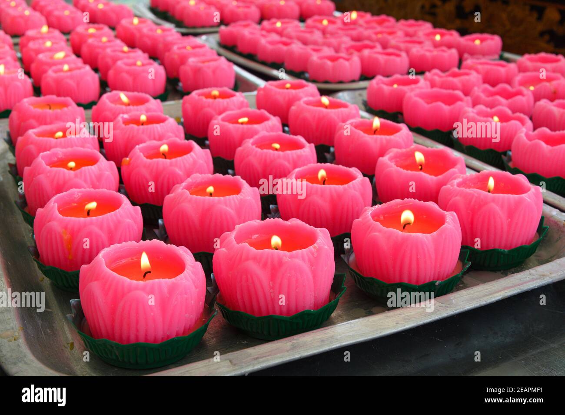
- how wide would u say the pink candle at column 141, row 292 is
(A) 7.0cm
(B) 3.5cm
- A
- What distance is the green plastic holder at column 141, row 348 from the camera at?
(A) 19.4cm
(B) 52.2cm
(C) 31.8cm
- B
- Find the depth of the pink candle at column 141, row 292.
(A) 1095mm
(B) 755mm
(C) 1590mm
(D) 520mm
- D
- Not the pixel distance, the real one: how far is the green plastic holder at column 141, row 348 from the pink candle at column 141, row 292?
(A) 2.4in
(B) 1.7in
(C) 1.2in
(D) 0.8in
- C
